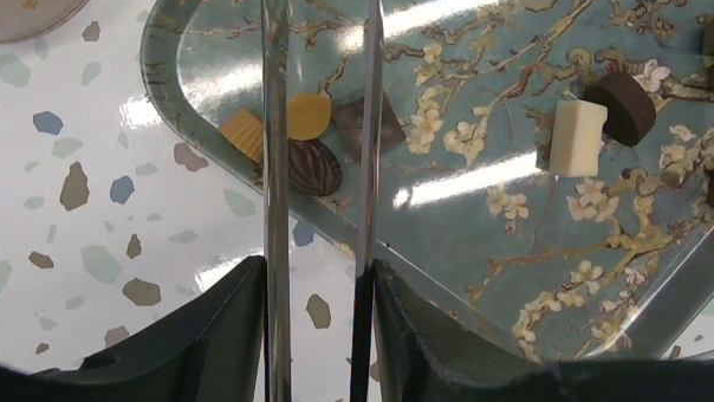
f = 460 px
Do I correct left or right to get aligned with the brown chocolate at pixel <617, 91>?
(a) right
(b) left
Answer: (a)
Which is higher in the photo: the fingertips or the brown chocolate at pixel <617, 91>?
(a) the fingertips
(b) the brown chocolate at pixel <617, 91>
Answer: (b)
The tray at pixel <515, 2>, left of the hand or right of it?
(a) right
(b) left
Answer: (a)
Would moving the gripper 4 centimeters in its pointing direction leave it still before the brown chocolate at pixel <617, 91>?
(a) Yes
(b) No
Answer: (a)
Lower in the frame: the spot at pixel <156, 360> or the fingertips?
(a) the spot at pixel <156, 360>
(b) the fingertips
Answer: (a)
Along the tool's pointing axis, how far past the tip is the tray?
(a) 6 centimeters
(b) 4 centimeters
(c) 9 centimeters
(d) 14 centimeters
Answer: (d)
